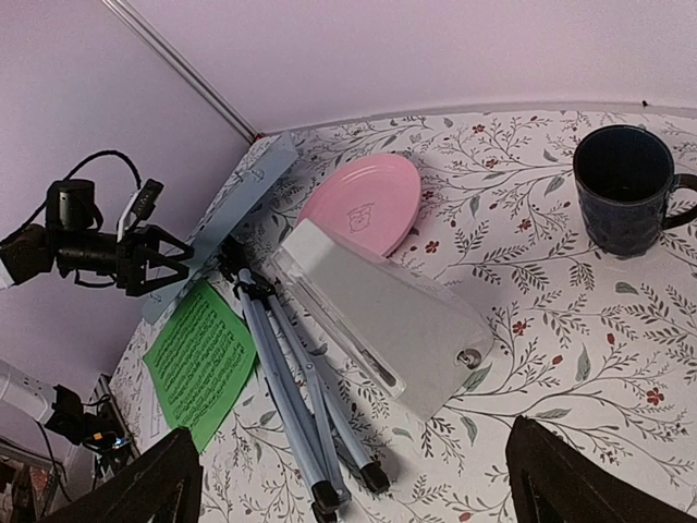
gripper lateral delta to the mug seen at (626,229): Right 8.8 inches.
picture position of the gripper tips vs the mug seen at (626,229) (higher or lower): Lower.
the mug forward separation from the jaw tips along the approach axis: 6.5 inches.
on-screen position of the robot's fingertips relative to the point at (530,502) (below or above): Above.
